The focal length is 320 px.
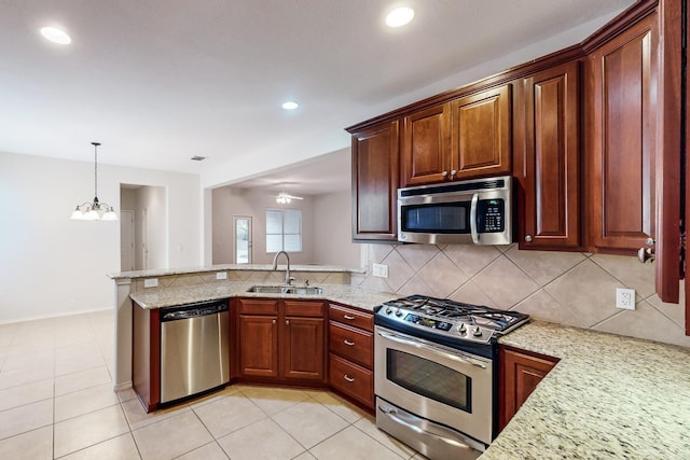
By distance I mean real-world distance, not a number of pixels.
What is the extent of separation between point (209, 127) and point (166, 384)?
8.77ft

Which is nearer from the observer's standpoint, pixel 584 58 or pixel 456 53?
pixel 584 58

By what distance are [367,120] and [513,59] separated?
47.8 inches

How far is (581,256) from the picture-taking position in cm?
195

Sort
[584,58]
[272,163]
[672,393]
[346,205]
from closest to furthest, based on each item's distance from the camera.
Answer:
1. [672,393]
2. [584,58]
3. [272,163]
4. [346,205]

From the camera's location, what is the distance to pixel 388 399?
7.45 ft

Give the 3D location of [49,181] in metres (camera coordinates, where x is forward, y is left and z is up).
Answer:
(5.18, 4.80, 0.79)

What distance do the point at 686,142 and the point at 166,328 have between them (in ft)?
9.99

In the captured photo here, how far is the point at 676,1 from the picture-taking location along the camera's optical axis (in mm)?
630

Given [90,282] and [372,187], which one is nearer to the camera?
[372,187]

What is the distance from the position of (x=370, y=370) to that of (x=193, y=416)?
1.45m

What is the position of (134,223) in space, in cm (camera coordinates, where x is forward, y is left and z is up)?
(775, 512, 16)

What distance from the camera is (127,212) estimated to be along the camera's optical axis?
25.1 ft

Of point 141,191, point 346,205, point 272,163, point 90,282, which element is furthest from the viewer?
point 346,205

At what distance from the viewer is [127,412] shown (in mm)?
2586

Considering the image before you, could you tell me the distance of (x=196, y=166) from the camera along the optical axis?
593 centimetres

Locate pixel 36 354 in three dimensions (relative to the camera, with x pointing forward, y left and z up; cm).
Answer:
(373, 360, -146)

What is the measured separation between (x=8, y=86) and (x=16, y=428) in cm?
267

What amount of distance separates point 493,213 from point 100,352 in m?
4.54

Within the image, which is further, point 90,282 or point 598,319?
point 90,282

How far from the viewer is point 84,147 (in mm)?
4504

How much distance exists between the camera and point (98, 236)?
222 inches

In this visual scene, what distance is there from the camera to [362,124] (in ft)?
9.04
